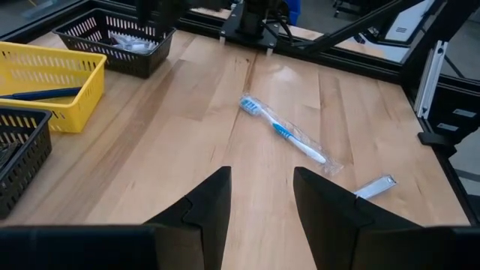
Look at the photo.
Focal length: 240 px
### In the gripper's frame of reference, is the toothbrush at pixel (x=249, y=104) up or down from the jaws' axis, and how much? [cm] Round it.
Down: 3 centimetres.

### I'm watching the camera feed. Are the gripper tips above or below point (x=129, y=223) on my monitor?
Above.

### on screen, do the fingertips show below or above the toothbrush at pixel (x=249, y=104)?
Below.

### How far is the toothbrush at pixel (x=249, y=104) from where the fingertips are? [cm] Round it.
Around 28 centimetres.

